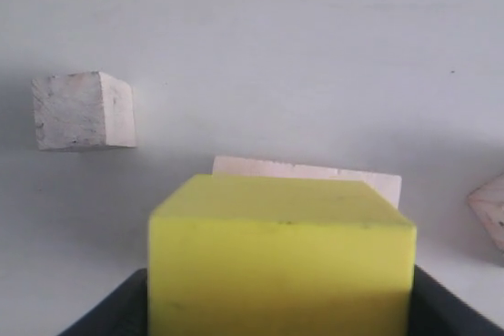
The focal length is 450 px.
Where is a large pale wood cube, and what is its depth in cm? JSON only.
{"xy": [84, 110], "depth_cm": 23.8}
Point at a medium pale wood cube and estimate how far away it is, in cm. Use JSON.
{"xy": [385, 183], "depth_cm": 18.5}
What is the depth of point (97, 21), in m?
0.277
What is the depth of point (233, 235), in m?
0.091
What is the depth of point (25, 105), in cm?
28.5
